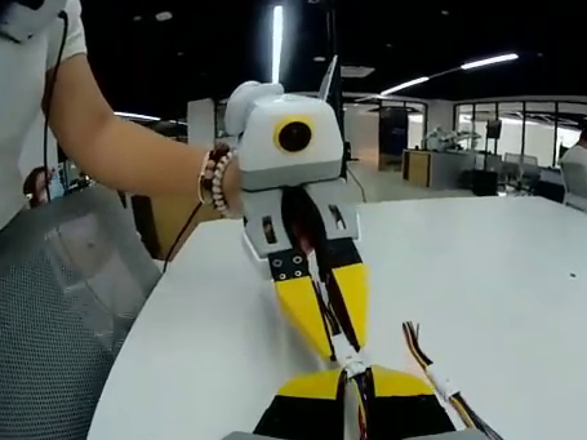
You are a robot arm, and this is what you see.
### What's the depth of the spot at pixel (319,17) in this frame, in feet? Digits only.
10.5

### What depth would a depth sensor at the camera report for the spot at pixel (133,210), in feet? Digits only.
6.2

### Need depth of the spot at pixel (243,311) from the camera. [feet] Digits only.
0.9

### quick check: the spot at pixel (270,69) or the spot at pixel (228,208) closer to cam?
spot at pixel (228,208)

### Estimate the camera's range to the spot at pixel (555,301). [feet] Digits only.
0.6

### Calculate the distance from the spot at pixel (133,210) to the spot at pixel (243,311). [feet] Digits only.
6.6

### How far does the camera sit from the spot at pixel (279,66), in feet? Digits only.
15.7

